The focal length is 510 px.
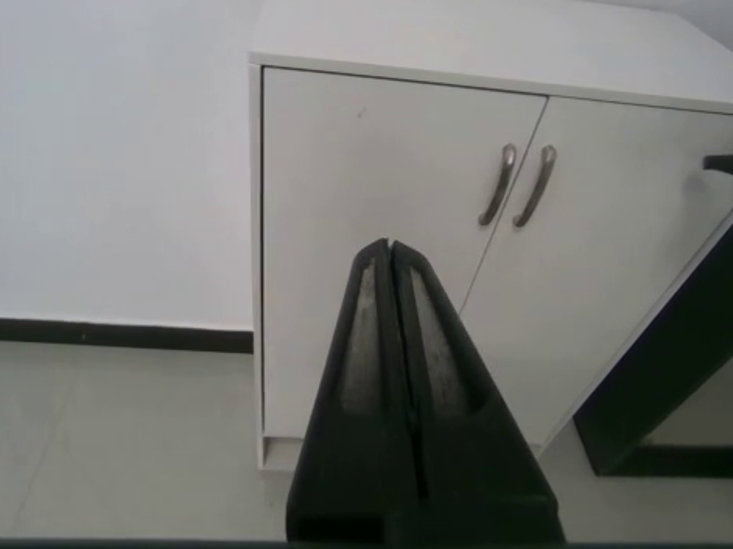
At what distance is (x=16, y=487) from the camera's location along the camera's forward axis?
605mm

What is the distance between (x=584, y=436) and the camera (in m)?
0.75

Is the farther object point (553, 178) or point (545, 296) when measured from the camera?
point (545, 296)

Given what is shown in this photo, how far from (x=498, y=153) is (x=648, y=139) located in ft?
0.33

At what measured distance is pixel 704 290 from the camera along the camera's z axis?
0.55m

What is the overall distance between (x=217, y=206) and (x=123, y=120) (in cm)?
13.3

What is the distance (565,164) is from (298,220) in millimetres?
187

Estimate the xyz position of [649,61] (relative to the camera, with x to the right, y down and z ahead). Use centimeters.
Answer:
(19.9, -15.0, 36.6)

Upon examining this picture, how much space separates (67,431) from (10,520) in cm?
11.6

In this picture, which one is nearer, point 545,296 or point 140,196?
point 545,296

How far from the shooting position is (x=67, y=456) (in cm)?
64.0

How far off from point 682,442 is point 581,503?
154 mm

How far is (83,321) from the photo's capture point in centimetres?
71.7

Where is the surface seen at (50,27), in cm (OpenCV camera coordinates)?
(-28.7, -22.5, 45.4)

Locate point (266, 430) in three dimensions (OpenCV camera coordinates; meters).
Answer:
(-0.112, 0.175, 0.570)

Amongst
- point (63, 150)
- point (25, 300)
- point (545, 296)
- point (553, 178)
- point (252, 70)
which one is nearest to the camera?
point (252, 70)

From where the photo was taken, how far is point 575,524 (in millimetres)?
687

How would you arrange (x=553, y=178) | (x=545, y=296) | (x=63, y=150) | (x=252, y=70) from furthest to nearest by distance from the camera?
(x=63, y=150)
(x=545, y=296)
(x=553, y=178)
(x=252, y=70)

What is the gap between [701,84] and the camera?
34.7 cm

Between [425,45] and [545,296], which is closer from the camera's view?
[425,45]

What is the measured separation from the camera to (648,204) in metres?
0.38

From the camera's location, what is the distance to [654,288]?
1.474 ft

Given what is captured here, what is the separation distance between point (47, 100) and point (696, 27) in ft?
2.08
